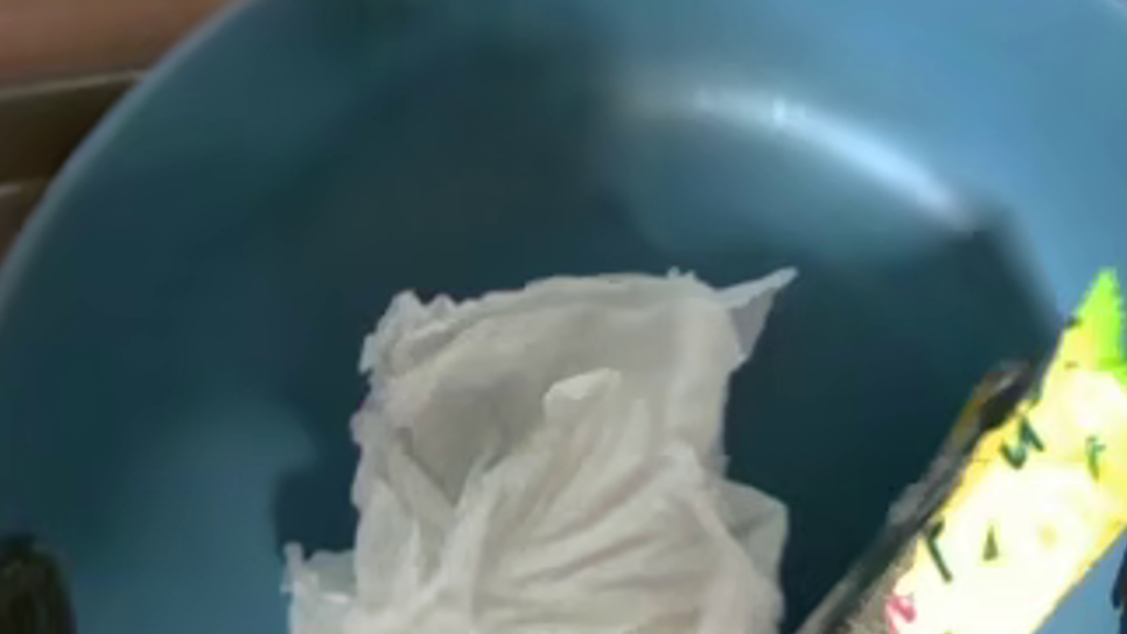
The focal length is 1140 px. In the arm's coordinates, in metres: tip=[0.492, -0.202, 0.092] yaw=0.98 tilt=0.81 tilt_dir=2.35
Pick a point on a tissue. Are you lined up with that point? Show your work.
Tissue: at (537, 625)
Spot straight below the gripper: (512, 590)
Gap right in the picture ≈ 0.004 m
Gap up in the picture ≈ -0.004 m
Picture right, in the arm's axes = (cos(yaw), sin(yaw)) = (cos(0.98), sin(0.98)) = (0.557, 0.830)
Picture up, in the arm's axes = (-sin(yaw), cos(yaw)) = (-0.830, 0.557)
Move = gap right * picture right + gap up * picture up = 0.004 * (0.557, 0.830) + (-0.004) * (-0.830, 0.557) = (0.006, 0.001) m
Target = tip + move = (0.492, -0.202) + (0.006, 0.001) = (0.498, -0.201) m
Distance to move = sqrt(0.006^2 + 0.001^2) = 0.006 m
Lined up (within 0.02 m)? 0.006 < 0.02, so yes
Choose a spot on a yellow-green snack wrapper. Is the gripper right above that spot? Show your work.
Yellow-green snack wrapper: at (1013, 520)
Spot straight below the gripper: (512, 590)
Gap right in the picture ≈ 0.081 m
Gap up in the picture ≈ 0.010 m
Picture right, in the arm's axes = (cos(yaw), sin(yaw)) = (cos(0.98), sin(0.98)) = (0.557, 0.830)
Picture up, in the arm's axes = (-sin(yaw), cos(yaw)) = (-0.830, 0.557)
Move = gap right * picture right + gap up * picture up = 0.081 * (0.557, 0.830) + 0.010 * (-0.830, 0.557) = (0.037, 0.073) m
Target = tip + move = (0.492, -0.202) + (0.037, 0.073) = (0.529, -0.129) m
Distance to move = sqrt(0.037^2 + 0.073^2) = 0.082 m
Lined up (within 0.02 m)? 0.082 >= 0.02, so no
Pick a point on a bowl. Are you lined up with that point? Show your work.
Bowl: at (715, 64)
Spot straight below the gripper: (512, 590)
Gap right in the picture ≈ 0.036 m
Gap up in the picture ≈ 0.082 m
Picture right, in the arm's axes = (cos(yaw), sin(yaw)) = (cos(0.98), sin(0.98)) = (0.557, 0.830)
Picture up, in the arm's axes = (-sin(yaw), cos(yaw)) = (-0.830, 0.557)
Move = gap right * picture right + gap up * picture up = 0.036 * (0.557, 0.830) + 0.082 * (-0.830, 0.557) = (-0.048, 0.076) m
Target = tip + move = (0.492, -0.202) + (-0.048, 0.076) = (0.444, -0.126) m
Distance to move = sqrt((-0.048)^2 + 0.076^2) = 0.090 m
Lined up (within 0.02 m)? 0.090 >= 0.02, so no
